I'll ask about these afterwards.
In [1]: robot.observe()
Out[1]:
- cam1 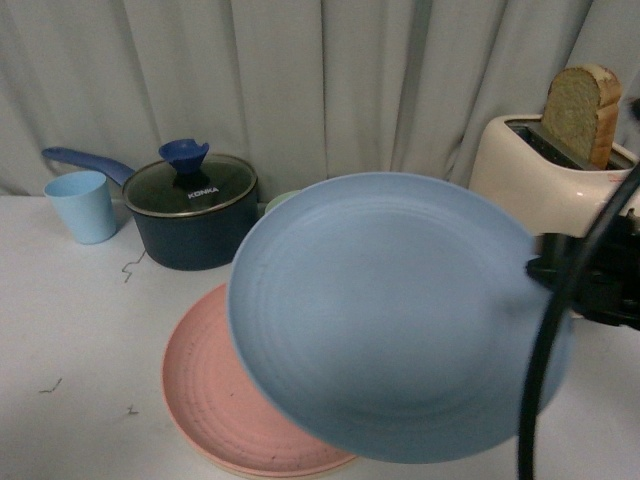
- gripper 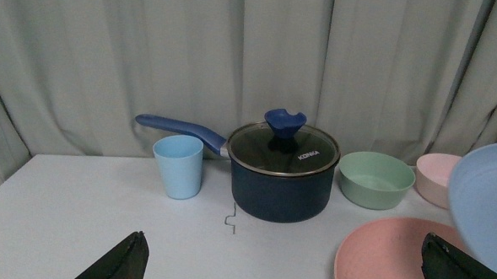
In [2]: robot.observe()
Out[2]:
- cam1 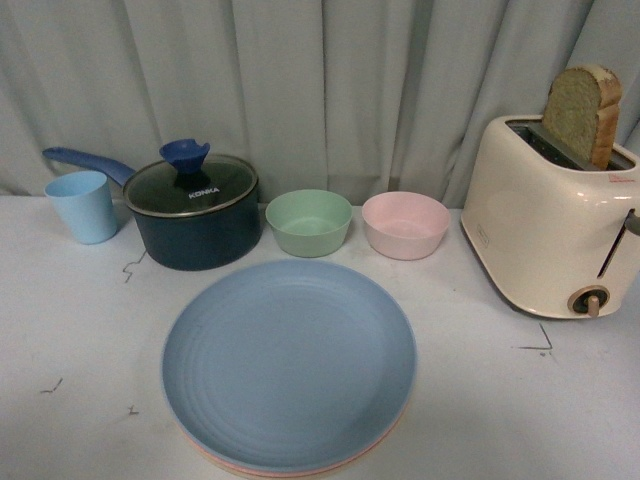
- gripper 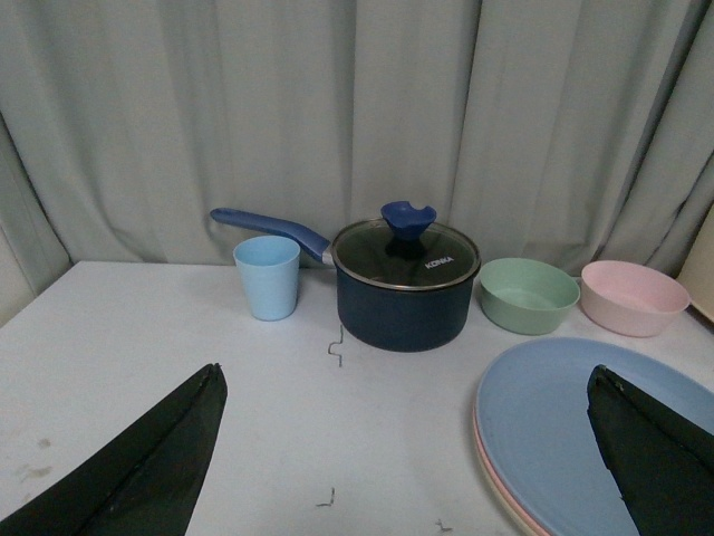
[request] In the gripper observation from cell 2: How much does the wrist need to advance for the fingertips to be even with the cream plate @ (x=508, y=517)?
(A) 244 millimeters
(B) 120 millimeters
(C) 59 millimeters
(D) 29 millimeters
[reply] (B) 120 millimeters
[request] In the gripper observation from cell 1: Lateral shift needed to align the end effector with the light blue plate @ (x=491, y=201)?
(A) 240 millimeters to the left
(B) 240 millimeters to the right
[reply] (B) 240 millimeters to the right
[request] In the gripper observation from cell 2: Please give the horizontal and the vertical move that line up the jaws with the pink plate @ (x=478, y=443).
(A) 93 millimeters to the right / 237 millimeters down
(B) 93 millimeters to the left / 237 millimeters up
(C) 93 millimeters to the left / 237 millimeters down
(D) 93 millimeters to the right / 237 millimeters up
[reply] (A) 93 millimeters to the right / 237 millimeters down
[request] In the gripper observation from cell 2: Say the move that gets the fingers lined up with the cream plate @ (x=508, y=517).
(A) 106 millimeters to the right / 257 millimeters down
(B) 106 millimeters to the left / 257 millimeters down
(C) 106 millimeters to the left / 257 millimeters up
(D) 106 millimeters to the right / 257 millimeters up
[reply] (A) 106 millimeters to the right / 257 millimeters down
